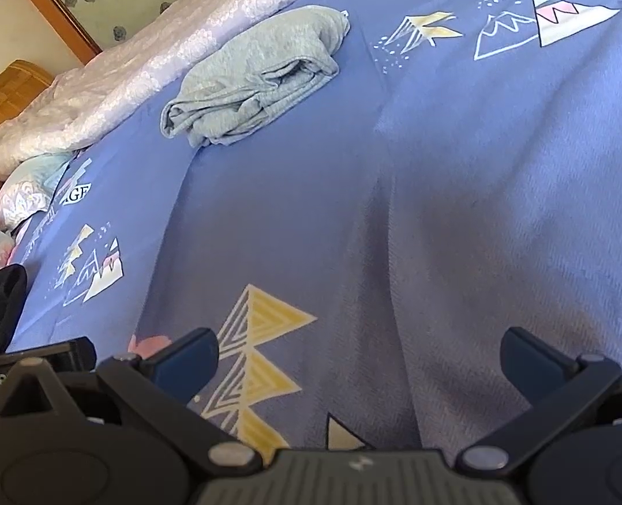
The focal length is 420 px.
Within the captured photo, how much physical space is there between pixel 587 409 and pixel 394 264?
150 millimetres

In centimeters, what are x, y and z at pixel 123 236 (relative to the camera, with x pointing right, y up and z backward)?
(-24.4, 1.8, -51.5)

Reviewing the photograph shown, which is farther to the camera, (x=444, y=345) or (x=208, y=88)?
(x=208, y=88)

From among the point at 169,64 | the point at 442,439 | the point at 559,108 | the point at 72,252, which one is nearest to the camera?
the point at 442,439

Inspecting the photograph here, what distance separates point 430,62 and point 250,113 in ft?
0.69

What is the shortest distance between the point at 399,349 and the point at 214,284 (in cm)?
18.5

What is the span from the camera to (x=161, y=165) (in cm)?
59.0

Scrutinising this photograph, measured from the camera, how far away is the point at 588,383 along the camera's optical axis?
6.9cm

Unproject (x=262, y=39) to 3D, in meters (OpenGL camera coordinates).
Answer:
(-0.065, 0.256, -0.471)

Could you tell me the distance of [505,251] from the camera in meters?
0.19

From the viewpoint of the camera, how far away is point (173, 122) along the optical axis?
48.0 cm

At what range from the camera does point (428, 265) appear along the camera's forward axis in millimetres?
210

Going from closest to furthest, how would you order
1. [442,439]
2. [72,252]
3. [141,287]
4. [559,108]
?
[442,439] < [559,108] < [141,287] < [72,252]

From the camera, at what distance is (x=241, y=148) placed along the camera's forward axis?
463mm

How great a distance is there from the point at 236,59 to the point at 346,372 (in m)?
0.44

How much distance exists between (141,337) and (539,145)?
1.114ft

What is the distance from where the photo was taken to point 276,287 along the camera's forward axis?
28.6cm

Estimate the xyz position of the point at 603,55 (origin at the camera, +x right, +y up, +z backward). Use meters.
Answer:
(0.203, 0.138, -0.224)

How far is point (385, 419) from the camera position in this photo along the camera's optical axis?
0.18 metres

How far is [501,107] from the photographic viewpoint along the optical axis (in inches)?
10.34

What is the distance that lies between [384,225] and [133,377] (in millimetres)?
176

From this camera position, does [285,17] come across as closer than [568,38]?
No
